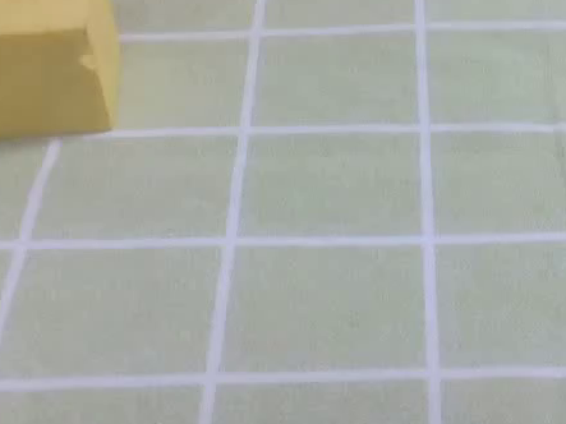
Operator: Say how far the surface at x=308, y=378 is from the surface at x=83, y=42. Round it.
Robot: About 4 inches.
Operator: Say how far the surface at x=387, y=374 is from the surface at x=44, y=98. Round it.
Robot: About 5 inches.
Operator: Say how far the surface at x=27, y=355 is from the surface at x=116, y=164. Round it.
Robot: About 2 inches.
Operator: Between the surface at x=387, y=374 and the surface at x=83, y=42, which is nearer the lens?
Robot: Closer: the surface at x=387, y=374
Operator: Of the two, the surface at x=44, y=98 and the surface at x=308, y=378, which one is farther back?
Robot: The surface at x=44, y=98, it's more distant.
Operator: What's the depth to the surface at x=187, y=197? Round it.
Robot: The camera is 12 inches from the surface at x=187, y=197.
Operator: Find the distance between the surface at x=27, y=355 and the camera. Round it.
Robot: Roughly 11 inches.
